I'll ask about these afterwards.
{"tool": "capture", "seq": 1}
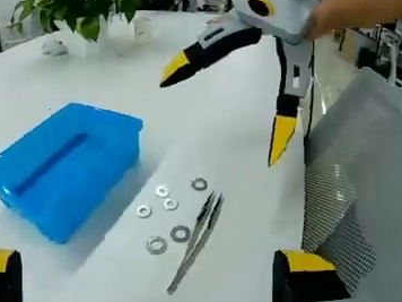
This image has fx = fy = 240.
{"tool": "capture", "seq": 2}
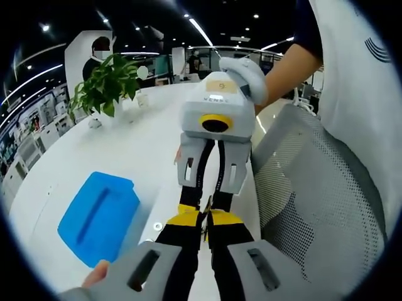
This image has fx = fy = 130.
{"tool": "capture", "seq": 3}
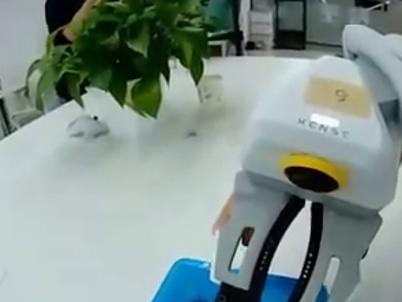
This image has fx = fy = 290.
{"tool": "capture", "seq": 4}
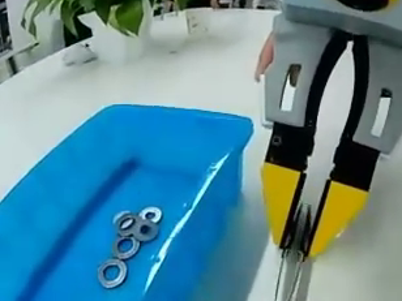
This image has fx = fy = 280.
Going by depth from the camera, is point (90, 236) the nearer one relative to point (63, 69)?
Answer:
Yes
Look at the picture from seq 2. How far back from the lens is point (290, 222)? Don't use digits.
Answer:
Seventeen centimetres
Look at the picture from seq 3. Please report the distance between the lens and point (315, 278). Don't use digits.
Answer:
Thirteen centimetres
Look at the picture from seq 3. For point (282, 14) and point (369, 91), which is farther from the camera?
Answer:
Point (282, 14)
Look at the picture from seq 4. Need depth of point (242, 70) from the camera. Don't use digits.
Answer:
Forty-three centimetres
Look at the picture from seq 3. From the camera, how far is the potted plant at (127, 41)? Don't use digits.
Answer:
Forty-four centimetres
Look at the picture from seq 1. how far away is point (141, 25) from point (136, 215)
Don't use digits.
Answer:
Seventy-one centimetres
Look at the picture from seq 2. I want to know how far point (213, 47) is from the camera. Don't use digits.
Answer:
Four hundred seventy-one centimetres
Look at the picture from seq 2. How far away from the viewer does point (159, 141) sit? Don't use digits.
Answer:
Thirty-nine centimetres
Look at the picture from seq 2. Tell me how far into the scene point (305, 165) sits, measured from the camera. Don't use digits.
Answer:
Nineteen centimetres
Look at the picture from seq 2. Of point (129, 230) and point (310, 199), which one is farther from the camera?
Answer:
Point (129, 230)
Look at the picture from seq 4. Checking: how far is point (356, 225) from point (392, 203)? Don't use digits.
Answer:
Four centimetres
